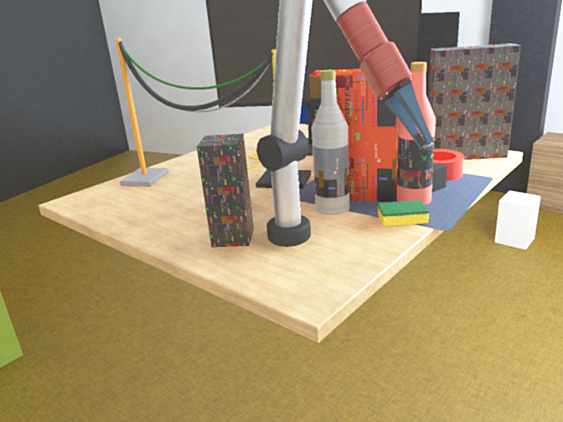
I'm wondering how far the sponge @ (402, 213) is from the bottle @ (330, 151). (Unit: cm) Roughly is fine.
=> 19cm.
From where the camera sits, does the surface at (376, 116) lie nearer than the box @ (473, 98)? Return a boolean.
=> True
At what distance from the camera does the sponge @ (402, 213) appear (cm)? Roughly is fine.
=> 99cm.
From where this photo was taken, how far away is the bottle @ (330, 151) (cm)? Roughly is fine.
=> 101cm.
